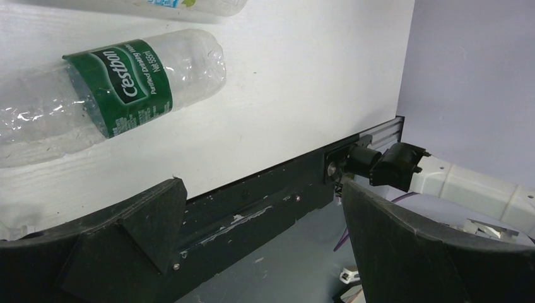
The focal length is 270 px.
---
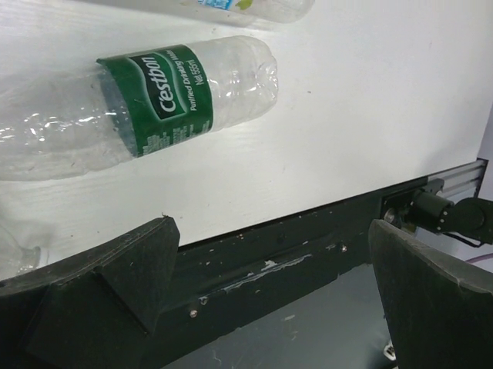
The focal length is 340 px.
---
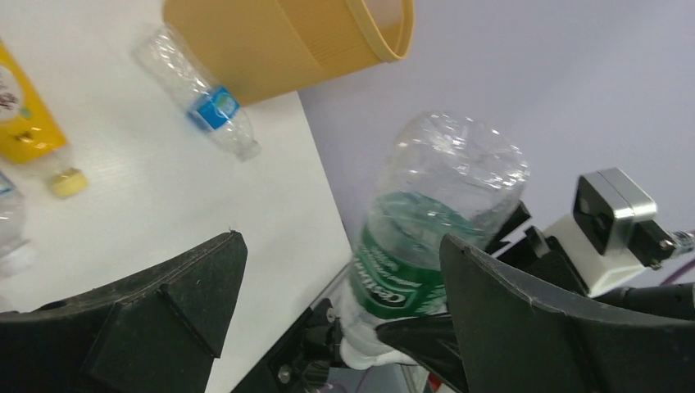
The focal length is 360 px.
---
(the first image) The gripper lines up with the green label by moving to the left.
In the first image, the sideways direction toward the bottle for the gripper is left.
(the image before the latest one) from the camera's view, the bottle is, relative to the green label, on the left.
